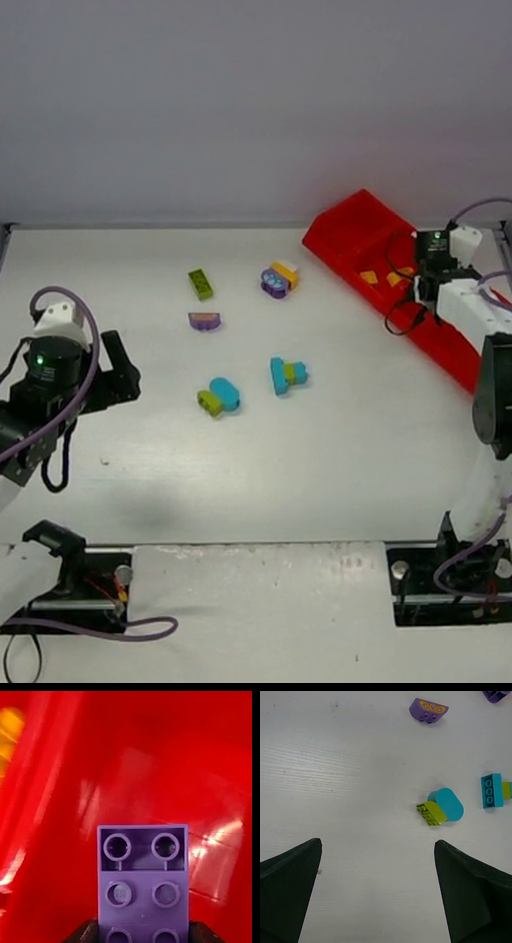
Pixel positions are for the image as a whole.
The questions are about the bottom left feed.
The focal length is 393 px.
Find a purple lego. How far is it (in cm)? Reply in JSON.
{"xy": [143, 911], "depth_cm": 13.5}
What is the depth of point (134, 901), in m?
0.135
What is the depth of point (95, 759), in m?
0.192
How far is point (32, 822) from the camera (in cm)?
14.8
